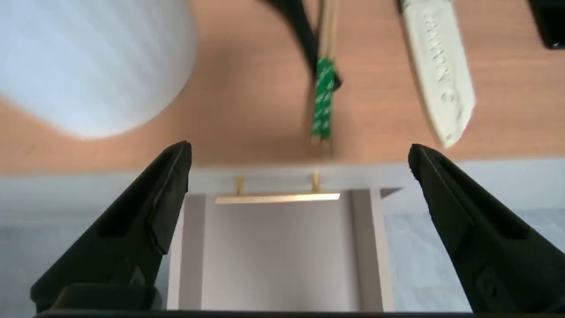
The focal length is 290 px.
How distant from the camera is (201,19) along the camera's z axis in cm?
30.0

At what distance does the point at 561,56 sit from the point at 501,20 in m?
0.065

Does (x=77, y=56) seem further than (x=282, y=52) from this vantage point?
No

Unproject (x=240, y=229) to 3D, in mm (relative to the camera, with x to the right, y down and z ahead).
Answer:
(-83, 145, 586)

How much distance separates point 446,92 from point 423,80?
22 mm

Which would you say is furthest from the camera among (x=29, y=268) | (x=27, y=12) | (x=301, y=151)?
(x=29, y=268)

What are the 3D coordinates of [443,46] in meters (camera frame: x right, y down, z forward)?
(0.150, -0.104, 0.264)

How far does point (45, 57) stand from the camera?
17.4 cm

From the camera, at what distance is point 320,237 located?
0.580 meters

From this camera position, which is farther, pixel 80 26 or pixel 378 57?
pixel 378 57

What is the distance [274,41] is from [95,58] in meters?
0.160

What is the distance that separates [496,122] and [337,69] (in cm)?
15.1

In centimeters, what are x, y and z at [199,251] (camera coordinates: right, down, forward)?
(-16.3, 18.6, 57.4)

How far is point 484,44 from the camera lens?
0.916 feet

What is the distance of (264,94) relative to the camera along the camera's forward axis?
0.266 metres

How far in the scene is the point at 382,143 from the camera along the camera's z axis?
0.817 feet

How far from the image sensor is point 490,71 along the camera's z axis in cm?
27.1

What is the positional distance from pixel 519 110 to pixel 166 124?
32.1cm

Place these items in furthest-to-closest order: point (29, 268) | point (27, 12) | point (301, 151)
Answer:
point (29, 268), point (301, 151), point (27, 12)

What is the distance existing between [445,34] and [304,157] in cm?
17.9

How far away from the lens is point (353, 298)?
561mm

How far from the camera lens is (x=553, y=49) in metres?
0.279

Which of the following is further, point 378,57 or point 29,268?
point 29,268
